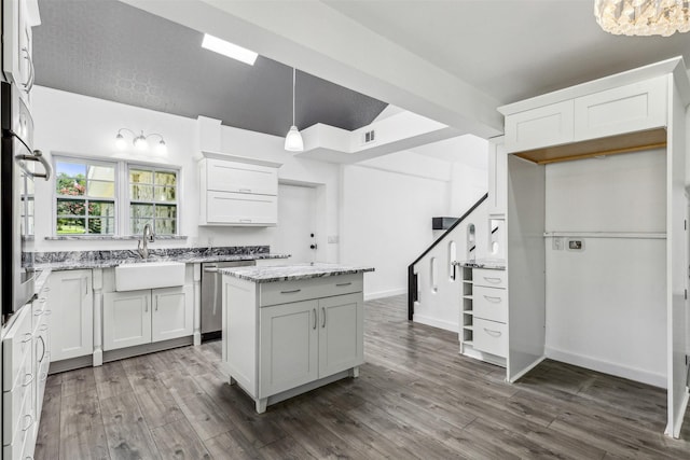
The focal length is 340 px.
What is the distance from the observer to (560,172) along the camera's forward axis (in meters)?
3.33

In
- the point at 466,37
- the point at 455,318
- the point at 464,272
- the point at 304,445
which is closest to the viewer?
the point at 304,445

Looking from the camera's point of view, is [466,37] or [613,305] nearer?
[466,37]

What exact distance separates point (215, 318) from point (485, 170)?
7.52 m

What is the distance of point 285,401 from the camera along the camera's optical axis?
250cm

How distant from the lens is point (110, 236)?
12.4ft

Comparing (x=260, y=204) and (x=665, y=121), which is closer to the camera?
(x=665, y=121)

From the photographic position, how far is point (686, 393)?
2539 mm

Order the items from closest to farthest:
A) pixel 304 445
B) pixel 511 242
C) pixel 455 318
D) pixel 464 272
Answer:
pixel 304 445
pixel 511 242
pixel 464 272
pixel 455 318

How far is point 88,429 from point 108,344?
4.16 ft

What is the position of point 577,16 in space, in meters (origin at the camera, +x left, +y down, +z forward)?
(-1.42, -1.31, 2.09)

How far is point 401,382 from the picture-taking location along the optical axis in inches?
111

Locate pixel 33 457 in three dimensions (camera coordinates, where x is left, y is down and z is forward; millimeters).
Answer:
(1692, 1237, 1856)

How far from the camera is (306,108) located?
462 cm

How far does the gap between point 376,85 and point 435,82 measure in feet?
1.92

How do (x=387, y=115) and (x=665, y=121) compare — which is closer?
(x=665, y=121)

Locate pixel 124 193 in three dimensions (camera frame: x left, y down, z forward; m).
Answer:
(2.57, -0.43, 3.98)

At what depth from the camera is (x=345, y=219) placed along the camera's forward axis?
587cm

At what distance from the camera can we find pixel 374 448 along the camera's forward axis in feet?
6.43

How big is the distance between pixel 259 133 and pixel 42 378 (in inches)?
145

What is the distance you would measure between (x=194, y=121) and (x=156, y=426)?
3.50 m

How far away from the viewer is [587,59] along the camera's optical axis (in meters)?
2.58

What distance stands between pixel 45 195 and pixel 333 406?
137 inches
